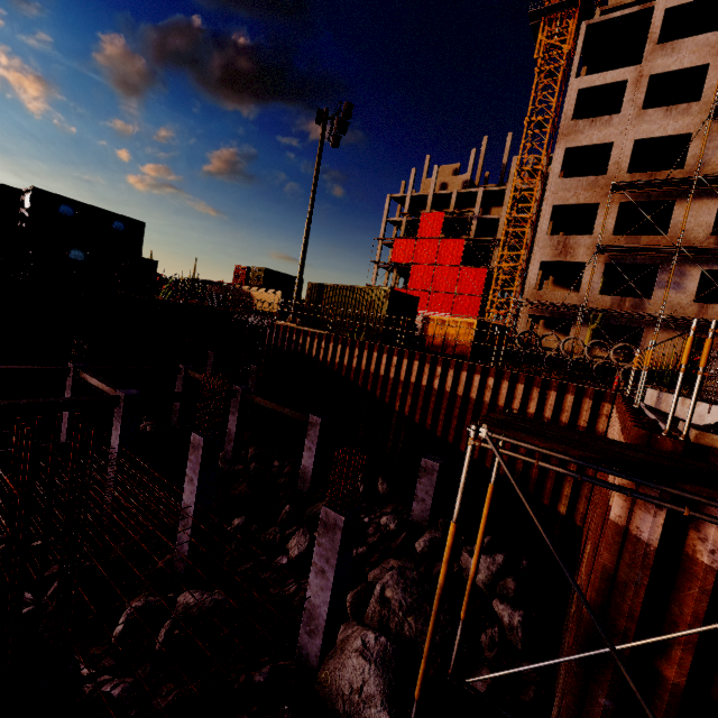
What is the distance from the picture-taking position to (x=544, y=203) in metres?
26.5

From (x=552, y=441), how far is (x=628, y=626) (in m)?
2.71

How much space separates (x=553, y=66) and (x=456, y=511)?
48713 mm

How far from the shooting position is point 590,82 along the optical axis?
24.9m

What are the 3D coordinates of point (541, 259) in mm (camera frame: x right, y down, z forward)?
(13401, -7299, 26391)

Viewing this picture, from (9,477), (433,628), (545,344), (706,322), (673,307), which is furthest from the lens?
(545,344)

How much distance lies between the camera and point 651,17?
24.0 m

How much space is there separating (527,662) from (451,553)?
20.3ft

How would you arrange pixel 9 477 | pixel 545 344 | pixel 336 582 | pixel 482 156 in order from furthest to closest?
1. pixel 482 156
2. pixel 545 344
3. pixel 336 582
4. pixel 9 477

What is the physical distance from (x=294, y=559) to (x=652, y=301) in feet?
84.0

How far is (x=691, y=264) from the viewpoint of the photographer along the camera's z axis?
71.3 ft

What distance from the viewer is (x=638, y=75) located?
76.8ft

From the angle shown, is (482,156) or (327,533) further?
(482,156)

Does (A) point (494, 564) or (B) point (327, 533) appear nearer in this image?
(B) point (327, 533)

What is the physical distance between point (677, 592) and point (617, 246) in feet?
79.6

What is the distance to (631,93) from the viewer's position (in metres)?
23.6

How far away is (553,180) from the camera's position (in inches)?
1026

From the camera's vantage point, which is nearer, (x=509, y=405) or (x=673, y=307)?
(x=509, y=405)

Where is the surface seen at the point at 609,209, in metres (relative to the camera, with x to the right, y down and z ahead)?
(16.84, -10.06, 24.11)

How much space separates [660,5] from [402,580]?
36228mm

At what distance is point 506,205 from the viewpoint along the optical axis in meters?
50.8

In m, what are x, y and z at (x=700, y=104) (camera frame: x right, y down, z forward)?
(20.64, -15.35, 21.69)
